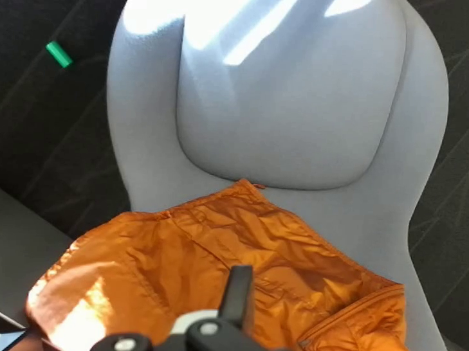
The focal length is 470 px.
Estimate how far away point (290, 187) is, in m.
1.056
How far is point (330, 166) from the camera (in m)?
1.018
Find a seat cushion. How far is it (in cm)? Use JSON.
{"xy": [291, 110], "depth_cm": 90.1}
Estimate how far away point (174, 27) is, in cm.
81.9
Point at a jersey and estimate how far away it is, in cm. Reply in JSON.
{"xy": [265, 246], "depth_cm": 89.7}
